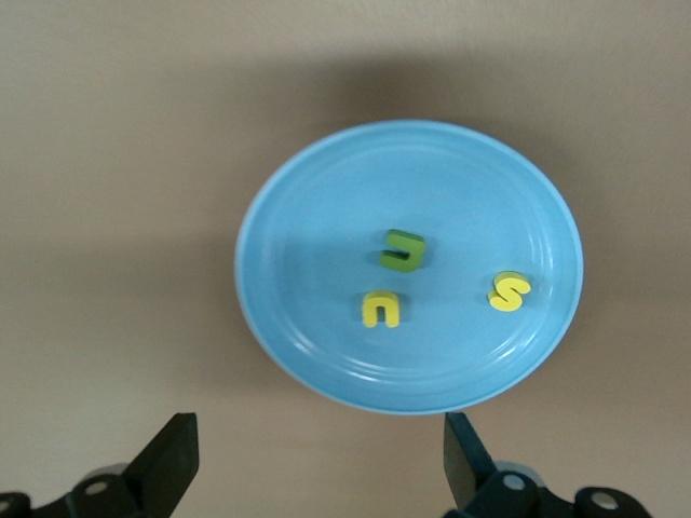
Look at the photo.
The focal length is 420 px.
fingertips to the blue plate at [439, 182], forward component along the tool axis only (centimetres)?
7.3 centimeters

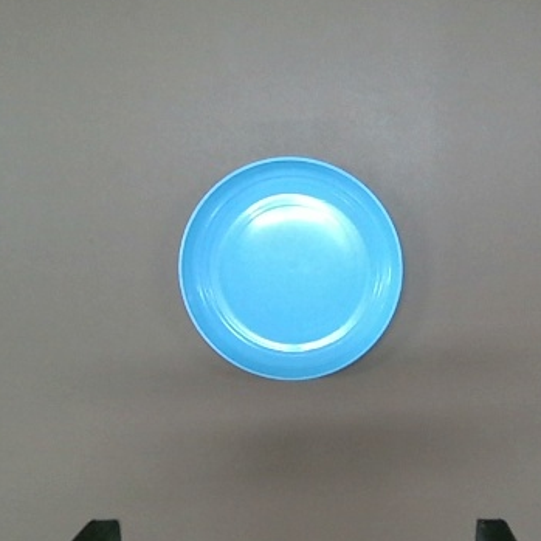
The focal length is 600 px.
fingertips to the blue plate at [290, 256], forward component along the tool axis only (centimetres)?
39.0 centimeters

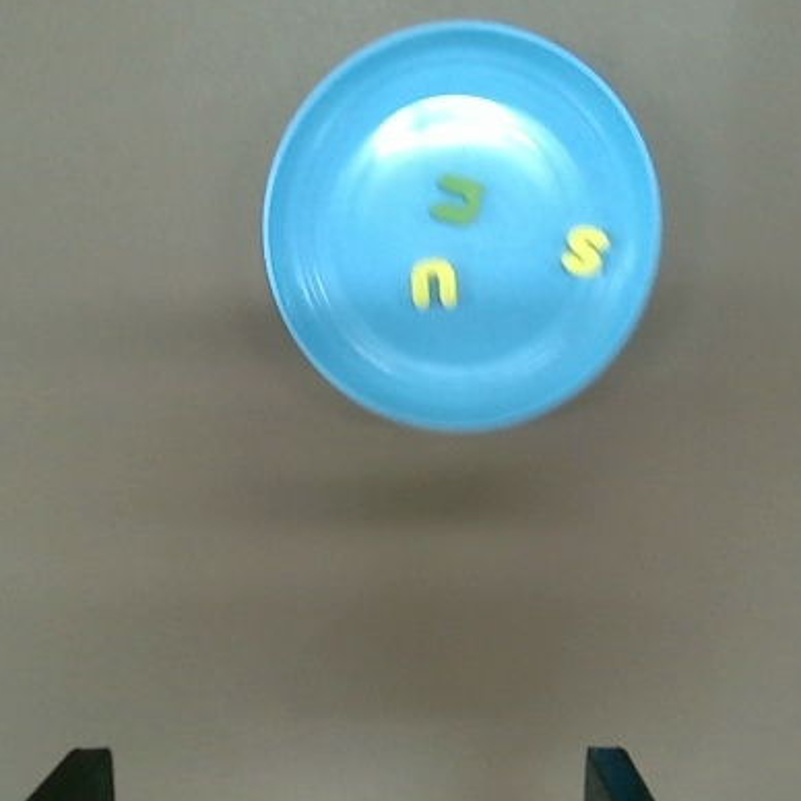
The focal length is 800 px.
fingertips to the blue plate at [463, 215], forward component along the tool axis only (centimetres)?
25.7 centimeters

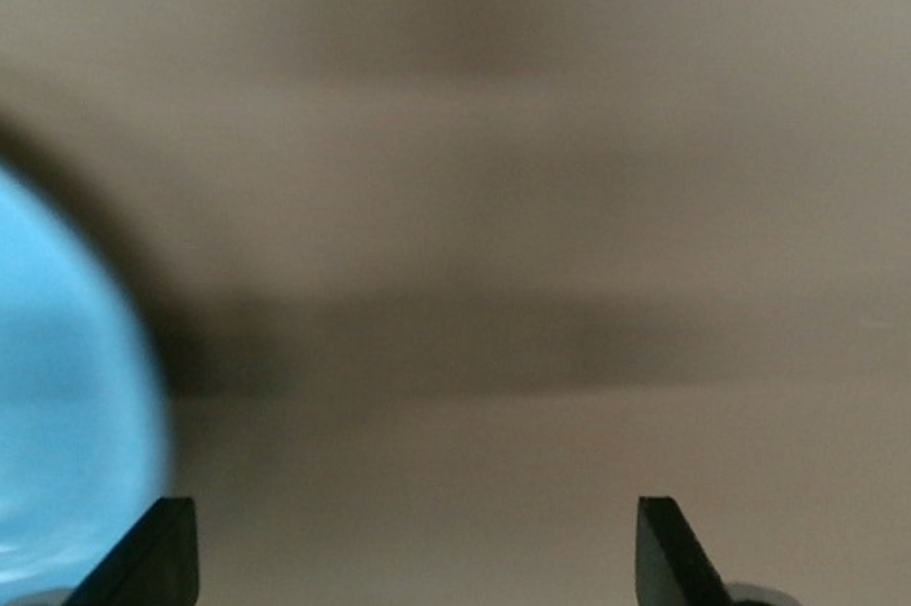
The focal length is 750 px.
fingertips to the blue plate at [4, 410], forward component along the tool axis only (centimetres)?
6.0 centimeters

